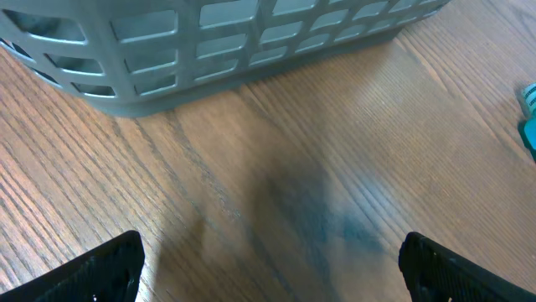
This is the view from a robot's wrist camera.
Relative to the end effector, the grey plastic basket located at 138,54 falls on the left.
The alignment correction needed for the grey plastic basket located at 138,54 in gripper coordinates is 57 mm to the left and 58 mm up.
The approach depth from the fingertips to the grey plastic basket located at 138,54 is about 55 mm.
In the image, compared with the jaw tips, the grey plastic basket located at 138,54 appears higher.
